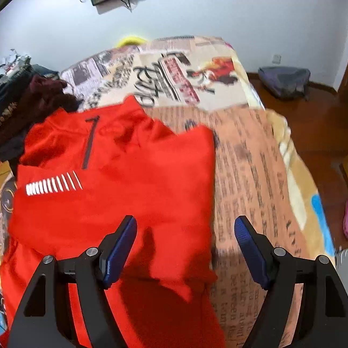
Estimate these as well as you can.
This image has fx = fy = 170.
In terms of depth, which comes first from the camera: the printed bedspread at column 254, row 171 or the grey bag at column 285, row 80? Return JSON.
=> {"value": "printed bedspread"}
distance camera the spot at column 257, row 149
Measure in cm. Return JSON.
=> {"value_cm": 19.2}
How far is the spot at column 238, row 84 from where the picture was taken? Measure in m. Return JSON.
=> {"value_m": 0.384}
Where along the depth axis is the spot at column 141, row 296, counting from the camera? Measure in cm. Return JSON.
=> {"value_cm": 9.5}
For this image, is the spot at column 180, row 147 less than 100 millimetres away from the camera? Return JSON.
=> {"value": false}
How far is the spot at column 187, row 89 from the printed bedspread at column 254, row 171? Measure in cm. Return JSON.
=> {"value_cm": 31.5}
